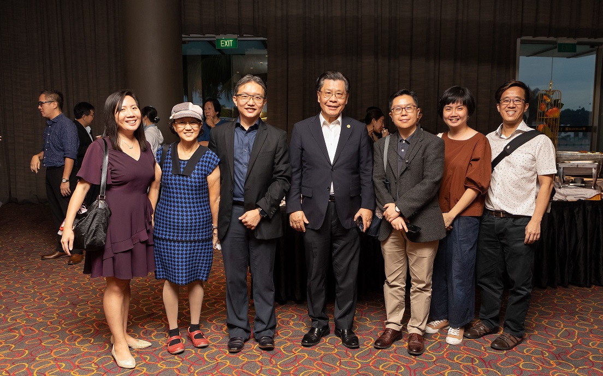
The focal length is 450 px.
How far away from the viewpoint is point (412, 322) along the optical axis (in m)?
2.87

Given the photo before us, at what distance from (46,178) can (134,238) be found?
273 centimetres

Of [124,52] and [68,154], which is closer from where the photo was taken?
[68,154]

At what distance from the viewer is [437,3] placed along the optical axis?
7855mm

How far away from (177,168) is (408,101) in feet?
4.61

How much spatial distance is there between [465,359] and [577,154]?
9.67 feet

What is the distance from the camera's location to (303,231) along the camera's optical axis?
2.78 m

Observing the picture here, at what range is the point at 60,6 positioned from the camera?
314 inches

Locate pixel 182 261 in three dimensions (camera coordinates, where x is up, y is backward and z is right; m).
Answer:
(-0.43, -2.65, -0.70)

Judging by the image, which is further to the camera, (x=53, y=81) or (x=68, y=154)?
(x=53, y=81)

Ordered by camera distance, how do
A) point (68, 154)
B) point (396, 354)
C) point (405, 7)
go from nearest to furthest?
point (396, 354) → point (68, 154) → point (405, 7)

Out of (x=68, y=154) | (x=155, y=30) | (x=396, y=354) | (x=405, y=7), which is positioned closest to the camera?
(x=396, y=354)

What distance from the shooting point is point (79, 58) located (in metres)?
8.05

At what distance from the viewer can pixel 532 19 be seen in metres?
7.99

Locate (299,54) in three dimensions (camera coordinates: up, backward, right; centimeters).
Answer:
(229, -776, -4)

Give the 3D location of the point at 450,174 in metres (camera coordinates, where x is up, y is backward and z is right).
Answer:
(0.09, -2.80, 0.93)

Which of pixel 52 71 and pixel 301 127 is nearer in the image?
pixel 301 127

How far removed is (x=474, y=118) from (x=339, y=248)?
6.22 metres

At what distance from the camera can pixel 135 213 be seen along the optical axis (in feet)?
8.34

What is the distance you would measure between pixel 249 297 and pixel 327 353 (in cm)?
110

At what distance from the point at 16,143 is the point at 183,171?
726 centimetres

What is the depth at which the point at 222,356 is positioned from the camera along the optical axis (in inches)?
107

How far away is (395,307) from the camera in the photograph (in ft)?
9.43
